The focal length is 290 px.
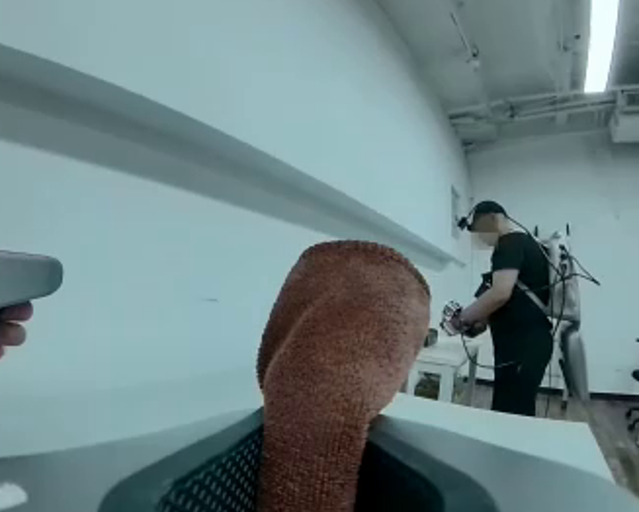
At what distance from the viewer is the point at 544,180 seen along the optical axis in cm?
288.1

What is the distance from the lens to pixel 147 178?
759mm

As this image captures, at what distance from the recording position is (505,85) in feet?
8.205

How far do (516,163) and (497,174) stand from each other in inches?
10.78

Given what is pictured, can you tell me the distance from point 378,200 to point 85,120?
1.283 meters

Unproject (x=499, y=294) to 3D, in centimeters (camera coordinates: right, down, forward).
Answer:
(79.8, 16.3, 119.0)

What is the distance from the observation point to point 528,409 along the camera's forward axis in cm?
110.0

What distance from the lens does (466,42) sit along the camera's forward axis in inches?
72.59

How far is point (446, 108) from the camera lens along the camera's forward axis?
2.860 m

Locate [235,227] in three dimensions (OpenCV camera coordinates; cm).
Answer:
(-29.1, -10.0, 100.1)

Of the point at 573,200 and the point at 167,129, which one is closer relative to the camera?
the point at 167,129

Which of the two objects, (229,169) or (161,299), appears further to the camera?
(229,169)

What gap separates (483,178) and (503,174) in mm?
239

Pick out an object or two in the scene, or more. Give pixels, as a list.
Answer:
- cloth (319, 438)

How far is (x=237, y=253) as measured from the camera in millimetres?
1004

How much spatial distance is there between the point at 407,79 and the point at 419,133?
1.447 feet

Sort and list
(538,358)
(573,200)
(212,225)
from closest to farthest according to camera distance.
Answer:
1. (212,225)
2. (538,358)
3. (573,200)

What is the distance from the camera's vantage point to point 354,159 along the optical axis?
53.57 inches
